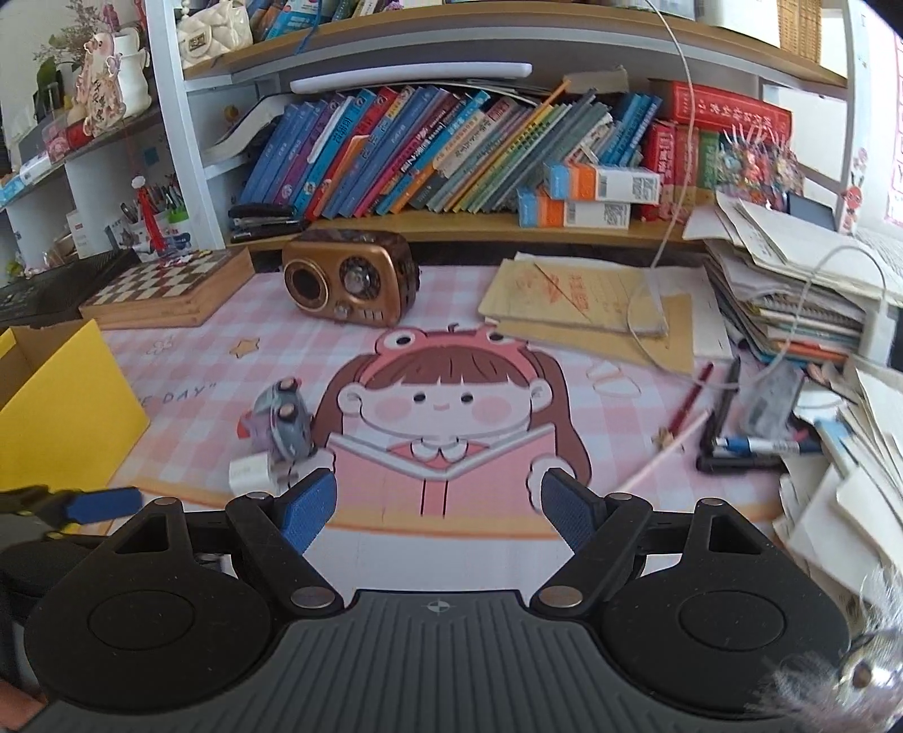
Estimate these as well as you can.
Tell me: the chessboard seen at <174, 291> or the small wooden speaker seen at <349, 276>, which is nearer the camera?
the small wooden speaker
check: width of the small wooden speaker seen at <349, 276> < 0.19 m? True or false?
true
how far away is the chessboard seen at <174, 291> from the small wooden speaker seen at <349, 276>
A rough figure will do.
26 cm
